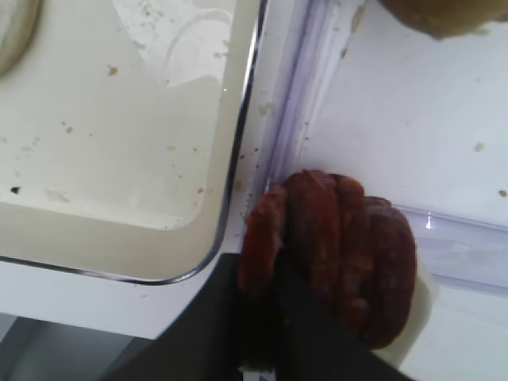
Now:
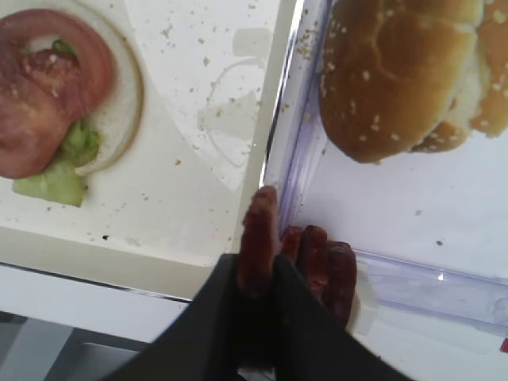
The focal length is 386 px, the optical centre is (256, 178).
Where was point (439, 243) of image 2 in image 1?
[502, 193]
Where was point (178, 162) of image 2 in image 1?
[114, 71]
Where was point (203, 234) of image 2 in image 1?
[161, 184]
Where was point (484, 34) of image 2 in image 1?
out of view
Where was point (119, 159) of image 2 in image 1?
[18, 65]
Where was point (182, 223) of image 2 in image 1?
[128, 168]
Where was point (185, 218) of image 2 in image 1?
[132, 161]
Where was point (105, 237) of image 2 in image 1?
[15, 190]
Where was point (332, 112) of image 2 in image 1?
out of view
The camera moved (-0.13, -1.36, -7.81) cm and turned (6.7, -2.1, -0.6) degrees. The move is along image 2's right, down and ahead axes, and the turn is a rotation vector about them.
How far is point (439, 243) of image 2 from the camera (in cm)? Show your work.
Match in image 1: (502, 193)
Lens distortion: small
With the camera's turn undone = (502, 193) rotated by (-6.7, 2.1, 0.6) degrees = (525, 242)
Shift in x = 525 − 439 = 86 px
Pixels from centre = 525 − 256 = 269 px
Depth = (focal length × move right − pixels from centre × move ahead) ÷ shift = (386 × (-0.13) − 269 × (-7.81)) ÷ 86 = (-50.18 − (-2100.89)) ÷ 86 = 2050.71 ÷ 86 = 23.8 cm
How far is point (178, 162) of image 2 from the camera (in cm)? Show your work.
Match in image 1: (114, 71)
Lens distortion: small
With the camera's turn undone = (114, 71) rotated by (-6.7, 2.1, 0.6) degrees = (134, 118)
Shift in x = 134 − 178 = -44 px
Pixels from centre = 134 − 256 = -122 px
Depth = (focal length × move right − pixels from centre × move ahead) ÷ shift = (386 × (-0.13) − (-122) × (-7.81)) ÷ (-44) = (-50.18 − 952.82) ÷ (-44) = -1003 ÷ (-44) = 22.8 cm
